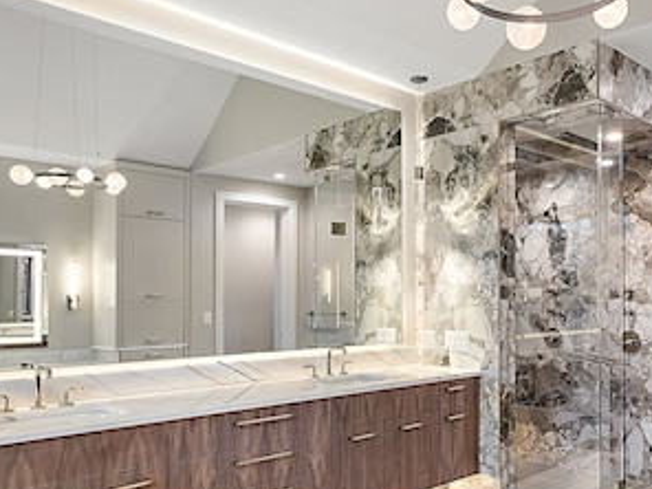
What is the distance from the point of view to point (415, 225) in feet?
13.6

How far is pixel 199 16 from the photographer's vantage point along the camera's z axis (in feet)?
11.0

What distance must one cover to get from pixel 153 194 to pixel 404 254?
160 cm

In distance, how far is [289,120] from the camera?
3701 millimetres

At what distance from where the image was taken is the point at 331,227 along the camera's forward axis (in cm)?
381

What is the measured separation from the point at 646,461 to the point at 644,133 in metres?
2.33

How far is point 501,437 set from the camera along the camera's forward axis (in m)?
3.55

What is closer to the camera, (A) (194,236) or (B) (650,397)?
(A) (194,236)

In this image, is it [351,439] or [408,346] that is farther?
[408,346]

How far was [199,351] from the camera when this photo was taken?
326 centimetres

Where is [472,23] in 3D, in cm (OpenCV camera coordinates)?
(53, -78, 222)

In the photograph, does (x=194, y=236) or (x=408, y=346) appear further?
(x=408, y=346)

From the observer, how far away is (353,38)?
348 centimetres

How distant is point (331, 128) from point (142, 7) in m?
1.18

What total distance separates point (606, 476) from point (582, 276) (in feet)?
4.01

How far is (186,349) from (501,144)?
2.13 m

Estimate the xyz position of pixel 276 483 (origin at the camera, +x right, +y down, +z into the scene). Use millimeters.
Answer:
(-211, 1088, 2790)

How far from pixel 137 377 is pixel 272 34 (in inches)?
74.5

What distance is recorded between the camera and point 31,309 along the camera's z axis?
9.44ft

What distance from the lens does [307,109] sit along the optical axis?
3788 mm

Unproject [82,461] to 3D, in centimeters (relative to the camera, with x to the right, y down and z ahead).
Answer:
(-84, 78, 233)
